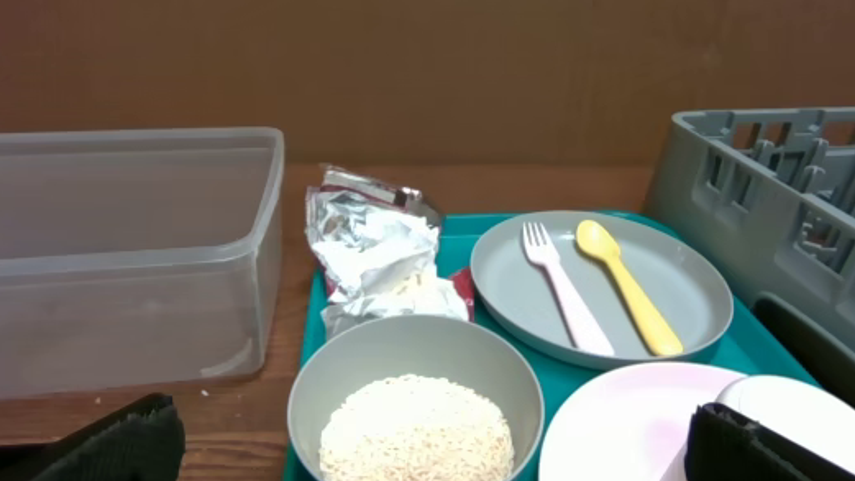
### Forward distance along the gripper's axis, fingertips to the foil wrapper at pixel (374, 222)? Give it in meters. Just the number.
0.282

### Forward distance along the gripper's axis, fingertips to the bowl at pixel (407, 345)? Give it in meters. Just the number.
0.174

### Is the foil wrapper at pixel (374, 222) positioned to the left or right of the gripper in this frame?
left

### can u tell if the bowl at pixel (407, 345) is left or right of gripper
left

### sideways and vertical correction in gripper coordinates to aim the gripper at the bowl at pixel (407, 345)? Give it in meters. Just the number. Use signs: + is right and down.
[-0.017, 0.117]

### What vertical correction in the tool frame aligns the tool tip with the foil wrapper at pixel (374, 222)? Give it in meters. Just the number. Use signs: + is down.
0.090

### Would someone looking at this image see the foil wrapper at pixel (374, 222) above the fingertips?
yes

